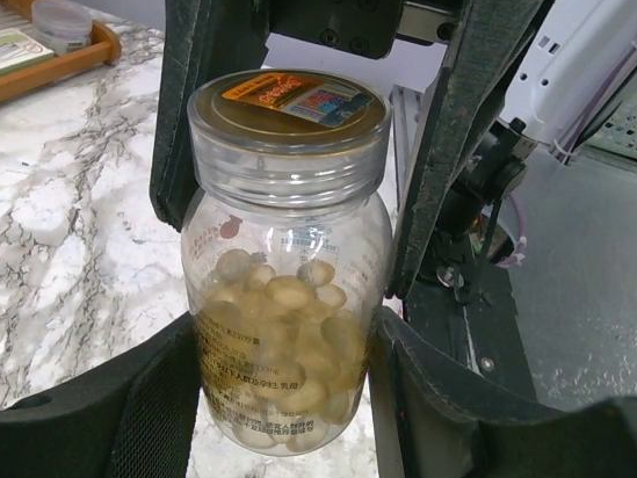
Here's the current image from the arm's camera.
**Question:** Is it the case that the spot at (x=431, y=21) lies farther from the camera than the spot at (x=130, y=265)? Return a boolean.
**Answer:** false

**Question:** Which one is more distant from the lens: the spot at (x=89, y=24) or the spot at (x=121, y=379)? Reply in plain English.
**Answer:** In terms of distance to the camera, between the spot at (x=89, y=24) and the spot at (x=121, y=379) the larger belongs to the spot at (x=89, y=24).

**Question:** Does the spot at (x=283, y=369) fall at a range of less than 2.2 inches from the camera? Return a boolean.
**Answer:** false

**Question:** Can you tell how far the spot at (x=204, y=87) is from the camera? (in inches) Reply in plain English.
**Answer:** The range from the camera to the spot at (x=204, y=87) is 3.7 inches.

